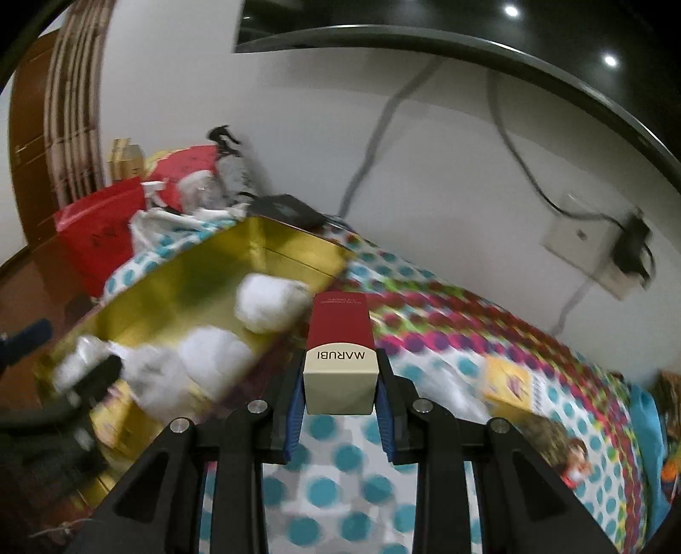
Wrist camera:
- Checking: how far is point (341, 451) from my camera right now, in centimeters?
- 17.5 cm from the camera.
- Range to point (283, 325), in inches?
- Looks like 8.6 in.
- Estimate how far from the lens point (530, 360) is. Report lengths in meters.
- 0.269 m or so.
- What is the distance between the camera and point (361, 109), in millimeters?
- Estimated at 323 mm.
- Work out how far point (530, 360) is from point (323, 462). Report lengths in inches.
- I get 11.2 in.
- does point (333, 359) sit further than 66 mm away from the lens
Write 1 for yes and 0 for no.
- 1
